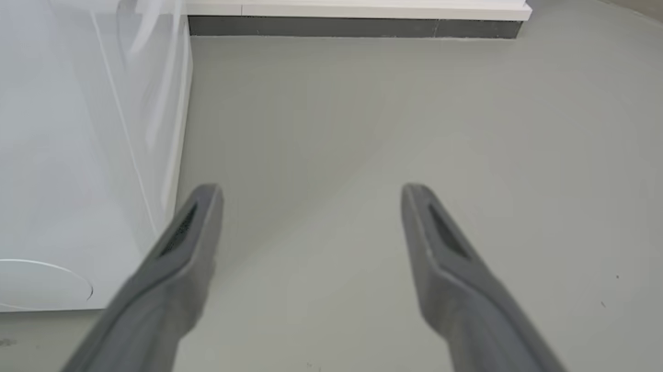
Is the spot at x=163, y=35 or the spot at x=394, y=44 the nearer one? Answer: spot at x=163, y=35
Report the depth value at the spot at x=111, y=215. Give it in centimetres. Just the number. Answer: 35.2
Looking at this photo, what's the depth of the spot at x=489, y=196, in centimetres? Just the number. Answer: 67.3
Find the distance between the spot at x=201, y=60 and the camera. Give it in centimetres. Just the number. Answer: 81.1
